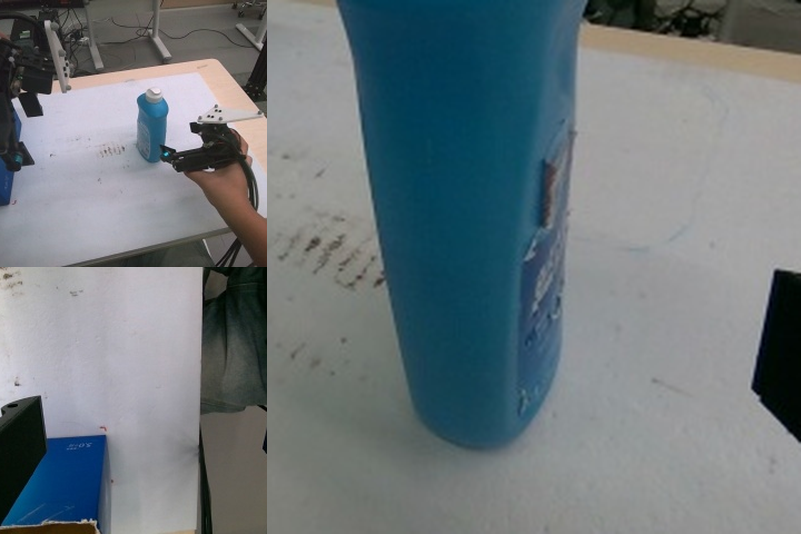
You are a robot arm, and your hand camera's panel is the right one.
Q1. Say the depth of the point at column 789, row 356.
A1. About 9.5 centimetres.

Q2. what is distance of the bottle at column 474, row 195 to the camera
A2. About 11.4 centimetres from the camera.

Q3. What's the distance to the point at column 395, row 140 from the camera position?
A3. The point at column 395, row 140 sits about 10.8 centimetres away.

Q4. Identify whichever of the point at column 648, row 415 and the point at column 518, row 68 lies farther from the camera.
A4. I'd go with the point at column 648, row 415.

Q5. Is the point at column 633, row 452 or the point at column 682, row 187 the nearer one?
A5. It's the point at column 633, row 452.

